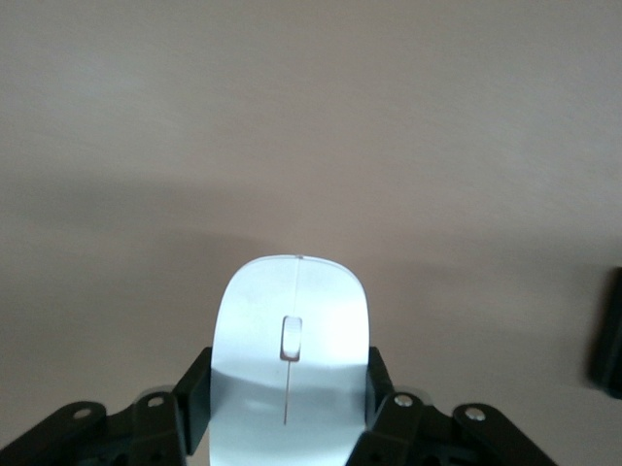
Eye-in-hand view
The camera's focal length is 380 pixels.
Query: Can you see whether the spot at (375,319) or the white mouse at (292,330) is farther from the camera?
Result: spot at (375,319)
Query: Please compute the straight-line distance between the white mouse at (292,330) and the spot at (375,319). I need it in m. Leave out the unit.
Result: 0.126
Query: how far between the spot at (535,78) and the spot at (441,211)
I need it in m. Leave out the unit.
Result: 0.093
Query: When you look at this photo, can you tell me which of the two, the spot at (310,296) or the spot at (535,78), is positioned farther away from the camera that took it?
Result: spot at (535,78)
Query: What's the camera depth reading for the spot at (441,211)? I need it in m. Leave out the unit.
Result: 0.234
